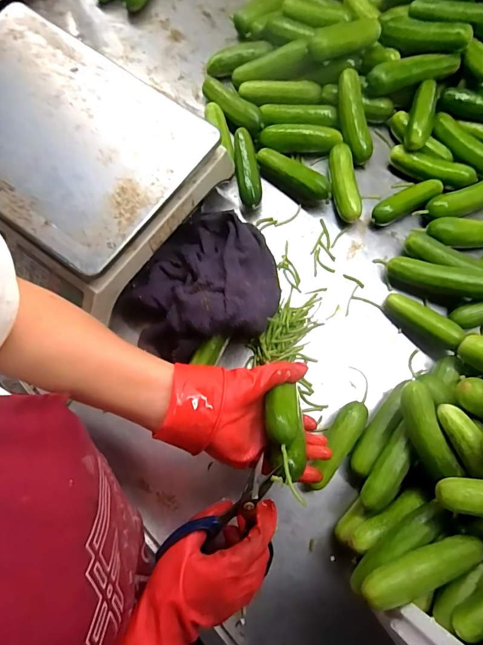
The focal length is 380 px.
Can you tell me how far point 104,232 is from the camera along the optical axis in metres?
0.41

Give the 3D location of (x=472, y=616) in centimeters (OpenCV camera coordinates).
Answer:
(18.5, 23.5, 27.2)

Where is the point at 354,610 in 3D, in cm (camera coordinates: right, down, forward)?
(12.4, 31.7, 37.7)

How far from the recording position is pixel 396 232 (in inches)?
21.49

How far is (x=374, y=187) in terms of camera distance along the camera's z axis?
1.879ft

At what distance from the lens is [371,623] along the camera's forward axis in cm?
37.1

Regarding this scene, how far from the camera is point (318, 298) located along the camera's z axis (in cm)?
50.7

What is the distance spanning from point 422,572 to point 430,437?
125mm

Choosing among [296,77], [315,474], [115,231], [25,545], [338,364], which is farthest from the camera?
[296,77]

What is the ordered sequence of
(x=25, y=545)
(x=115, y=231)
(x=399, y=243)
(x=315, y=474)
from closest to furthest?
(x=25, y=545)
(x=315, y=474)
(x=115, y=231)
(x=399, y=243)

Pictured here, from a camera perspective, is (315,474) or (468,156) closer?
(315,474)

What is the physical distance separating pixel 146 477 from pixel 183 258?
263 millimetres

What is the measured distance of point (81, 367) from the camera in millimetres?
313

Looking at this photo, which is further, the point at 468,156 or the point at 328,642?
the point at 468,156

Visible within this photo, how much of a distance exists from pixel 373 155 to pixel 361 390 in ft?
1.18

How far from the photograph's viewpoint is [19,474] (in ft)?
0.66

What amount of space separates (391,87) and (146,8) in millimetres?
416

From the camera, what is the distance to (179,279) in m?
0.47

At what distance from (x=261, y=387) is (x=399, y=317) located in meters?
0.25

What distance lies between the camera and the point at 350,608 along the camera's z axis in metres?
0.38

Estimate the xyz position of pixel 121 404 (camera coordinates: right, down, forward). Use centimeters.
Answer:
(-10.1, 7.1, 31.2)

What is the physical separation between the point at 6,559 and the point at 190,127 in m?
0.43

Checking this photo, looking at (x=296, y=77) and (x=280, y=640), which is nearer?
(x=280, y=640)
